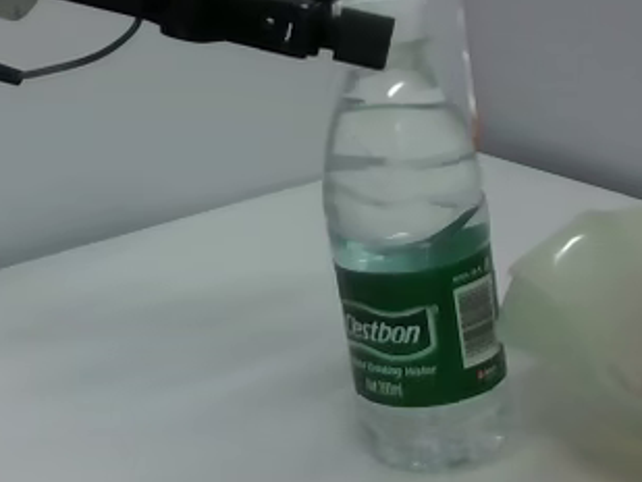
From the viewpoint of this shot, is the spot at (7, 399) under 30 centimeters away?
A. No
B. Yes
A. No
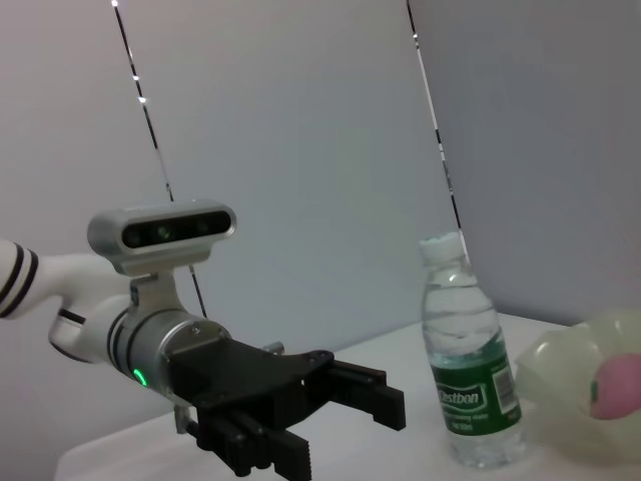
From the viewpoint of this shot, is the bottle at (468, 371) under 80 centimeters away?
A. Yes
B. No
A. Yes
